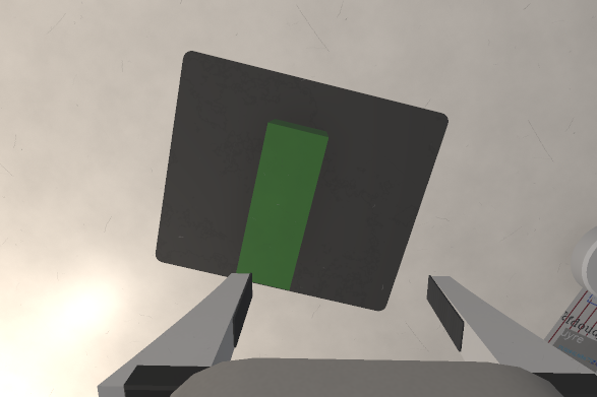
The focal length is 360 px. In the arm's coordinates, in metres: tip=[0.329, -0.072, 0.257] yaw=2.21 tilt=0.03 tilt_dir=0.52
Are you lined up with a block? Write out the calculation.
Block: pixel (281, 202)
Spot straight below the gripper: (322, 159)
Error right in the picture ≈ -0.038 m
Error up in the picture ≈ -0.031 m
Picture right, in the arm's axes = (cos(yaw), sin(yaw)) = (cos(2.21), sin(2.21)) = (-0.597, 0.803)
Picture up, in the arm's axes = (-sin(yaw), cos(yaw)) = (-0.803, -0.597)
Move = error right × picture right + error up × picture up = -0.038 × (-0.597, 0.803) + (-0.031) × (-0.803, -0.597) = (0.048, -0.012) m
New position = tip + move = (0.329, -0.072) + (0.048, -0.012) = (0.377, -0.084) m
Length of the move = √(0.048² + (-0.012)²) = 0.049 m
Lined up (within 0.02 m)? 0.049 ≥ 0.02, so no
